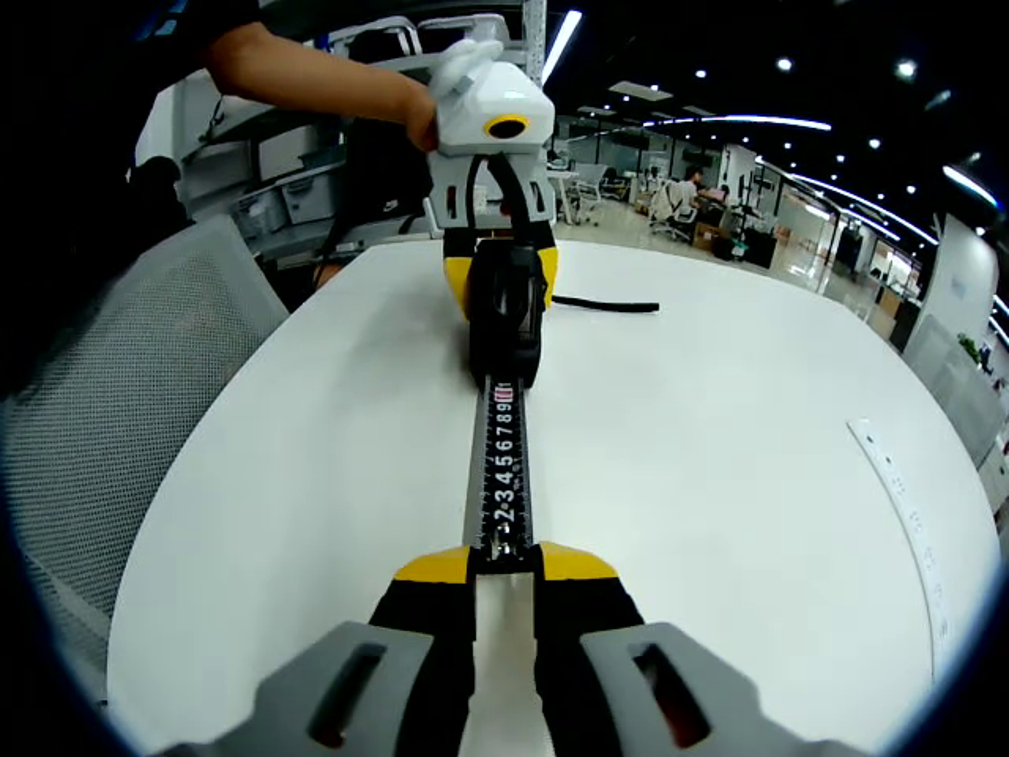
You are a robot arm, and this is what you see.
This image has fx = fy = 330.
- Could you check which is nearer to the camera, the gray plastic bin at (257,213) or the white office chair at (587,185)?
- The gray plastic bin is nearer.
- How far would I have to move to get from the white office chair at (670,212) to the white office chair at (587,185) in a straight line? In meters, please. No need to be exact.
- Approximately 1.25 metres.
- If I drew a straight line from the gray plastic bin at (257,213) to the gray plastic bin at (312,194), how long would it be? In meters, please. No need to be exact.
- Roughly 0.28 metres.
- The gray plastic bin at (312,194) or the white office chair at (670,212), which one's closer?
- Going with the gray plastic bin.
